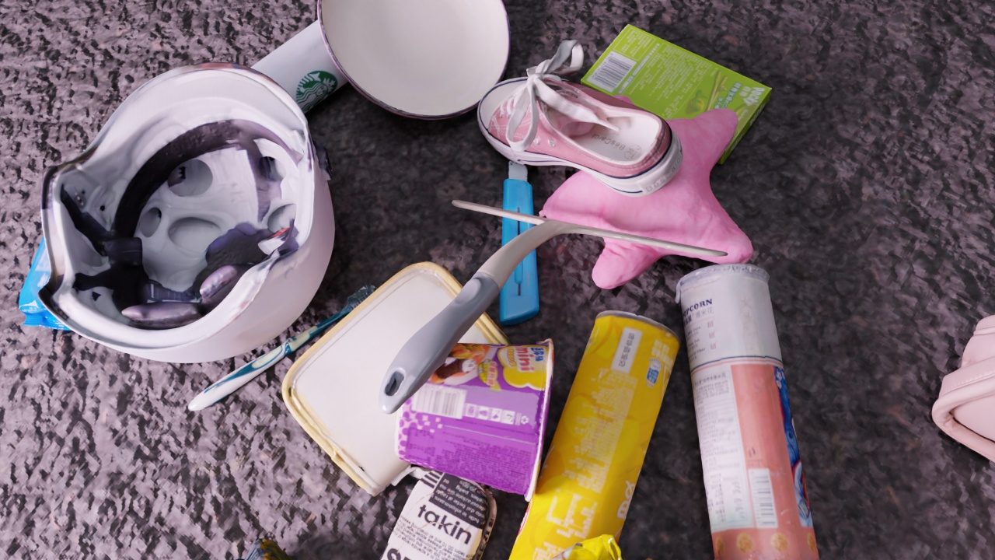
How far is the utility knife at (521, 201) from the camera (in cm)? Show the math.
Edges: (518, 164), (518, 323)
True size across the view ≈ 14.3 cm
Size in the image = 323 − 164 = 159 px
Focal length ≈ 710 px
Distance = focal length × true size ÷ size in the image = 710 × 14.3 ÷ 159 = 63.9 cm
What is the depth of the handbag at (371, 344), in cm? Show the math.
Edges: (331, 458), (487, 315)
True size across the view ≈ 17.1 cm
Size in the image = √((487 − 331)² + (458 − 315)²) = 212 px
Distance = focal length × true size ÷ size in the image = 710 × 17.1 ÷ 212 = 57.3 cm
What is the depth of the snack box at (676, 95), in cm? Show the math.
Edges: (609, 45), (750, 127)
True size across the view ≈ 15.5 cm
Size in the image = √((750 − 609)² + (127 − 45)²) = 163 px
Distance = focal length × true size ÷ size in the image = 710 × 15.5 ÷ 163 = 67.5 cm
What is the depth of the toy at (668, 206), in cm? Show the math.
Edges: (732, 111), (597, 286)
True size across the view ≈ 19.1 cm
Size in the image = √((732 − 597)² + (286 − 111)²) = 221 px
Distance = focal length × true size ÷ size in the image = 710 × 19.1 ÷ 221 = 61.4 cm
